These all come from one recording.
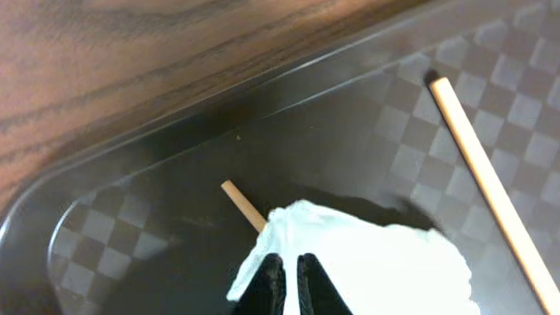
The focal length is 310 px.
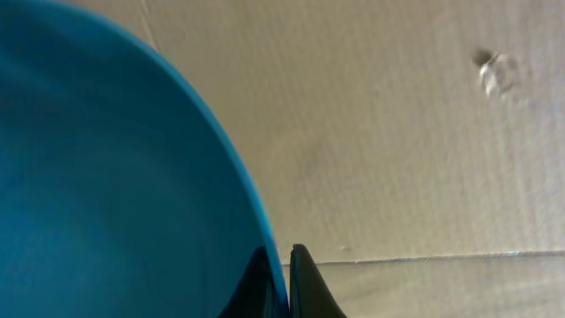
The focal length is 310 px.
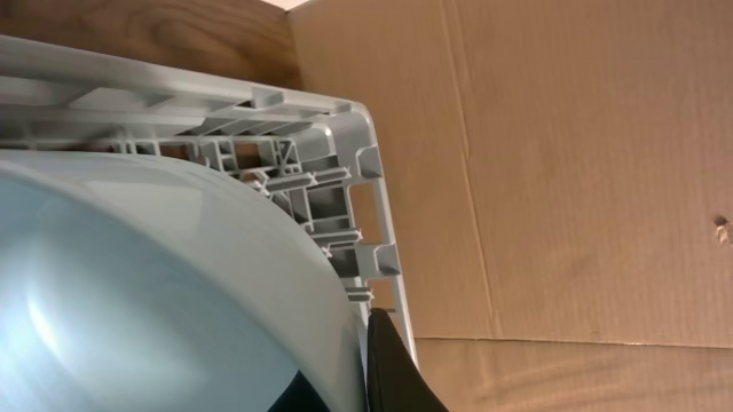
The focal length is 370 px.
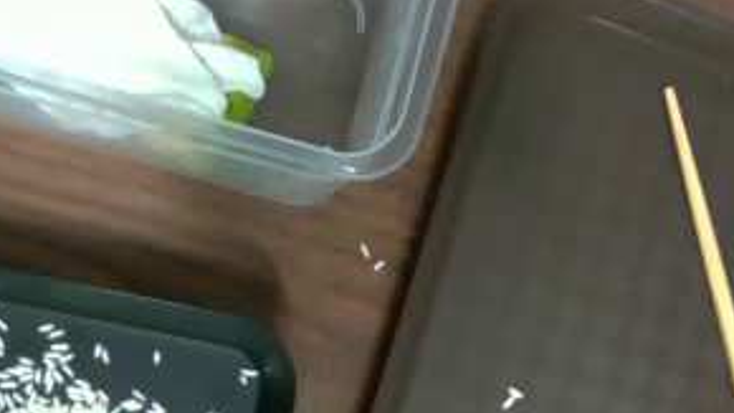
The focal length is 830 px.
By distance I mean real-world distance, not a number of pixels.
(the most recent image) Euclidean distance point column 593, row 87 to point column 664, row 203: 6.1 cm
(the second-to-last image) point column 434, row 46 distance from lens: 36.2 cm
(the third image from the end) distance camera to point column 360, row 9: 15.9 cm
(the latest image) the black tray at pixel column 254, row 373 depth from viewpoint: 32.6 cm
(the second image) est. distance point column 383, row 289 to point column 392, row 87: 14.2 cm
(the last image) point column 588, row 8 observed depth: 39.4 cm
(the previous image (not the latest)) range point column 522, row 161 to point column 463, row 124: 6.7 cm
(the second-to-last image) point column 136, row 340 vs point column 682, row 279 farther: point column 682, row 279
